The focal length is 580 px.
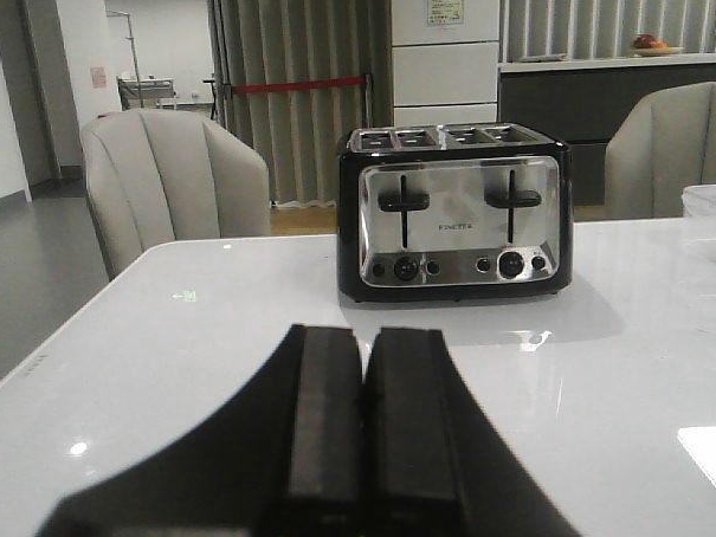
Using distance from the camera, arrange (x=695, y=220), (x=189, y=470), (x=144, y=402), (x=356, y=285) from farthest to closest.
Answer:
(x=695, y=220) > (x=356, y=285) > (x=144, y=402) > (x=189, y=470)

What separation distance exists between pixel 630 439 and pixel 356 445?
1.315 feet

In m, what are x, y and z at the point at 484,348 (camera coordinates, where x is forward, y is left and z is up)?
(0.557, -0.121, -0.076)

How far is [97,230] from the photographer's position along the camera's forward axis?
4.949 ft

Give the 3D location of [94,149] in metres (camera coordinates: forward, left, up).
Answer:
(1.484, 0.672, 0.304)

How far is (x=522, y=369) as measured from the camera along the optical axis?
516mm

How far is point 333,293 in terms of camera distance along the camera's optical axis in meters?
0.706

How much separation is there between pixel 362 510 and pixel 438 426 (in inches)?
0.69

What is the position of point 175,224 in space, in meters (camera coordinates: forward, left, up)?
(1.761, 0.550, 0.135)

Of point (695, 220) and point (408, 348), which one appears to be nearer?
point (408, 348)

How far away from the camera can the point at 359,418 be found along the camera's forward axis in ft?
0.294

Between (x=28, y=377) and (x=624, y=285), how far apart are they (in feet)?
2.096

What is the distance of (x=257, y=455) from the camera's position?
7.4 cm

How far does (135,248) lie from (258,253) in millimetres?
850

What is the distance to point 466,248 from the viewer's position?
0.639 meters

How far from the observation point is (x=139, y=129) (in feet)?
5.400

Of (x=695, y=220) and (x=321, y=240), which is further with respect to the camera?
(x=321, y=240)

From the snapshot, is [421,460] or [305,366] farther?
[305,366]

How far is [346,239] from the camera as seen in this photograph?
0.640 meters

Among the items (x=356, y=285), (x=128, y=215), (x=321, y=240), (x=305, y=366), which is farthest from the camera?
(x=128, y=215)

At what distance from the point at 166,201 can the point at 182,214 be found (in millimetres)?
63

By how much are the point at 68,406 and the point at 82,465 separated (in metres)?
0.093

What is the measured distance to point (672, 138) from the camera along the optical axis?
1.624 m
